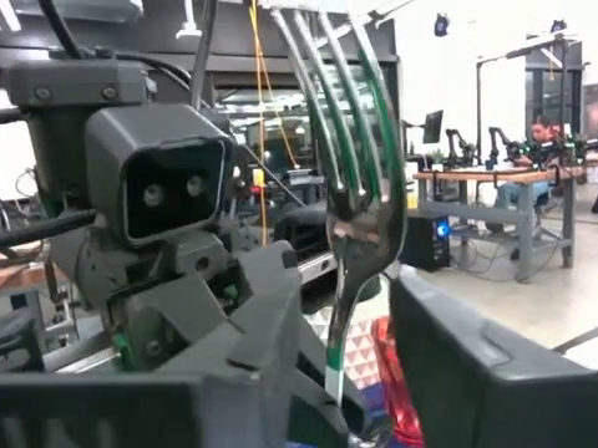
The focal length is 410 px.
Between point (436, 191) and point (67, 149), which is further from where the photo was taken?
point (436, 191)

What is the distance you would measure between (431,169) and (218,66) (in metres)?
2.59

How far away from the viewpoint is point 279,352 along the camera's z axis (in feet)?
0.24

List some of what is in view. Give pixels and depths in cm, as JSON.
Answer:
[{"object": "fork", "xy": [349, 187], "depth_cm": 10.0}]

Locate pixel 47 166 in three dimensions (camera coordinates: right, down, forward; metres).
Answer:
(-0.119, -0.028, 0.196)

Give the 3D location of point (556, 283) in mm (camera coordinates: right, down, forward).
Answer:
(1902, 437, 2884)

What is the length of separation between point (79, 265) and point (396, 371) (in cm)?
31.9

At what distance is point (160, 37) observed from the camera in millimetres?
4105

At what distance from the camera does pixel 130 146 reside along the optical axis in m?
0.14

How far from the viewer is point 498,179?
2.95 meters

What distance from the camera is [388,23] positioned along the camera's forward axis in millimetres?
5493

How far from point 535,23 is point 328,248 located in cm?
591.8

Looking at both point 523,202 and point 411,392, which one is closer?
point 411,392

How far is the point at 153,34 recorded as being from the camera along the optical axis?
4.08 m

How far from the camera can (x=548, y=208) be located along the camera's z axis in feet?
10.78

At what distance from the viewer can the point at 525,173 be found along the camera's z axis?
2.87 meters

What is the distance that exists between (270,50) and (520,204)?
3218mm

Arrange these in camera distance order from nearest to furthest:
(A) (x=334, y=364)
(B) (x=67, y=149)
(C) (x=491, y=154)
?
(A) (x=334, y=364) → (B) (x=67, y=149) → (C) (x=491, y=154)
